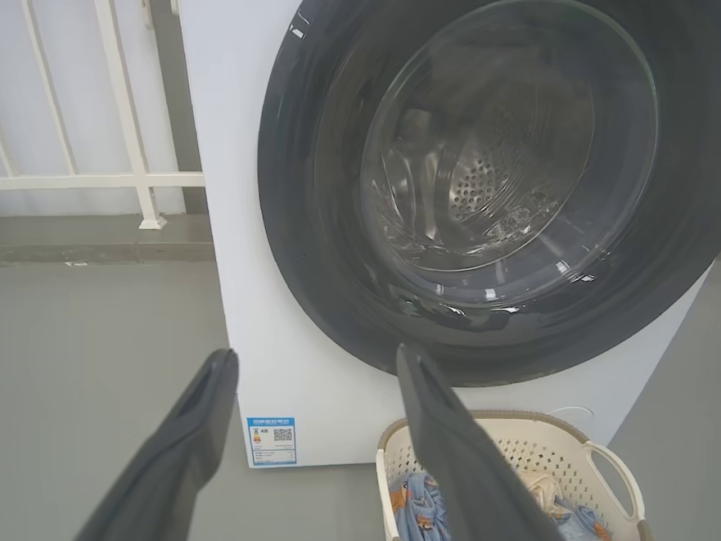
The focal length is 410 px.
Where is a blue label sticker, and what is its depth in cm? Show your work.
Location: (272, 439)
Endpoints: (250, 442), (295, 440)
Span in pixels = √((295 − 250)² + (442 − 440)²) = 45 px
Physical span ≈ 6.1 cm
Distance from the camera = focal length × physical span ÷ span in pixels = 410 × 6.1 ÷ 45 = 55.6 cm
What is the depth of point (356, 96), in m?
0.339
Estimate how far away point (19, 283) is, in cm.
101.8
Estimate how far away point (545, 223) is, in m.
0.462
